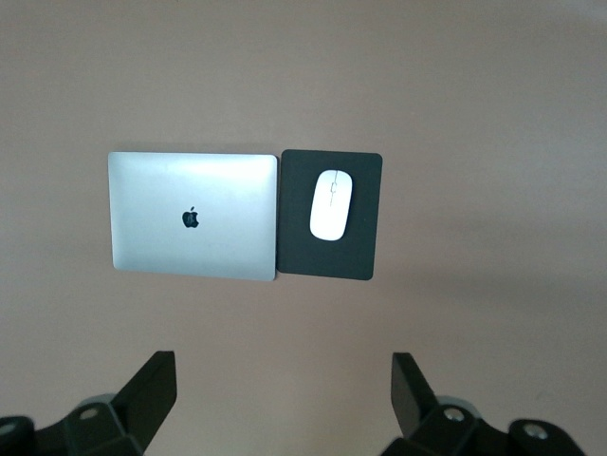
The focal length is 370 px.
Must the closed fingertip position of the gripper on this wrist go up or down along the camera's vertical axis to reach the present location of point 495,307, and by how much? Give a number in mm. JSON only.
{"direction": "down", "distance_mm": 60}

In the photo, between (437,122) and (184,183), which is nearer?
(437,122)

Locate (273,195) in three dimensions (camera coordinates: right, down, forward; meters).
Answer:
(-0.054, -0.061, 0.606)

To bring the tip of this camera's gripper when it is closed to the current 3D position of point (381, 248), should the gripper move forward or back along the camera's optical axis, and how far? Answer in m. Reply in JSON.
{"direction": "forward", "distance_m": 0.443}

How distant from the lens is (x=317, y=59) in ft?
1.897

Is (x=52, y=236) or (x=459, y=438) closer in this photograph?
(x=459, y=438)

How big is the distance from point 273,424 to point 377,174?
1.605 feet

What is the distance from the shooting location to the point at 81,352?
2.335 ft

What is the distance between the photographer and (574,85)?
1.756 feet

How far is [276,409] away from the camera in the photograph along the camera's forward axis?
67.3 centimetres

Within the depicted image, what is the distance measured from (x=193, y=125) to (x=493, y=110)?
0.481 m

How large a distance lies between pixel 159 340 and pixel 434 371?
49.8 centimetres

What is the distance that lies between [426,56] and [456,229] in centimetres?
27.1

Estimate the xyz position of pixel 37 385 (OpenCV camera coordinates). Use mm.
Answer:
(-543, 309, 736)

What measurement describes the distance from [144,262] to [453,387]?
1.915ft

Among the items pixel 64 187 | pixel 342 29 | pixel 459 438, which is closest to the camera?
pixel 459 438

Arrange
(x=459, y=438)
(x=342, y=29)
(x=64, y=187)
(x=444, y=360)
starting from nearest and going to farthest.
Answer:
(x=459, y=438), (x=342, y=29), (x=444, y=360), (x=64, y=187)

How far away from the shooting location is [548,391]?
60.3cm

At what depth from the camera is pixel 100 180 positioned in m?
0.656

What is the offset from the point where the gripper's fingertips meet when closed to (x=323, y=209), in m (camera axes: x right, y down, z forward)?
(0.038, -0.099, 0.432)

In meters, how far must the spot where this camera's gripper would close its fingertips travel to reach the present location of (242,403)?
0.586

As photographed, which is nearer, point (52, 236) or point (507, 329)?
point (507, 329)

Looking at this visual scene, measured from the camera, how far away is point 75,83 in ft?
2.088

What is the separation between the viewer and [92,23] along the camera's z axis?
2.028ft

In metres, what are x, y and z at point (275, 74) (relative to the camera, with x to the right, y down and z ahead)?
(-0.050, -0.253, 0.590)

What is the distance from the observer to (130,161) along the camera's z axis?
63.4cm

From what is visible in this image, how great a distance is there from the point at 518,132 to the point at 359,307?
36.9 centimetres
